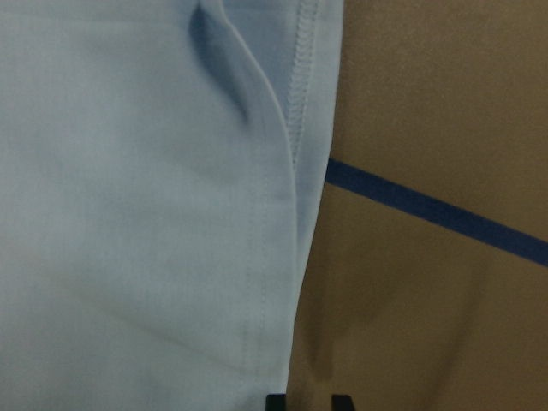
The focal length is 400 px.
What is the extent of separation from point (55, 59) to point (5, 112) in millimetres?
28

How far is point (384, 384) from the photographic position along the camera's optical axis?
17.4 centimetres

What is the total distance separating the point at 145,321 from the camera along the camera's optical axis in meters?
0.162

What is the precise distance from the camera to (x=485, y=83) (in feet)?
0.537

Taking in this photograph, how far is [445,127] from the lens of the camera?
0.540ft

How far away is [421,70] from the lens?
16.2 cm

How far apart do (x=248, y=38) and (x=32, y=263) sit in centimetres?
12.2

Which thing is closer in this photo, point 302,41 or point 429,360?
point 302,41

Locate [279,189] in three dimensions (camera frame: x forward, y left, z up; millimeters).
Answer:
(160, -2, 6)

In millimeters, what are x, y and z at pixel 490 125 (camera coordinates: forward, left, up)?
(166, -90, 33)

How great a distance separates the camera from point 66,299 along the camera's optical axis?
0.160 m

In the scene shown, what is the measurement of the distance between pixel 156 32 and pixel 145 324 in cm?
11.5

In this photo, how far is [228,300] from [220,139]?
0.066 metres

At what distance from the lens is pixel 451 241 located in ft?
0.556

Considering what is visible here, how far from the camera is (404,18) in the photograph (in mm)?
159

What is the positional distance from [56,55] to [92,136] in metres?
0.032

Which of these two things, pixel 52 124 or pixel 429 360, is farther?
pixel 429 360

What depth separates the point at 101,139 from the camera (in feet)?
0.503

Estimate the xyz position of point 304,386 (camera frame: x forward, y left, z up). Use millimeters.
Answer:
(172, -13, -79)

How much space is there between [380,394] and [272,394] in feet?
0.169
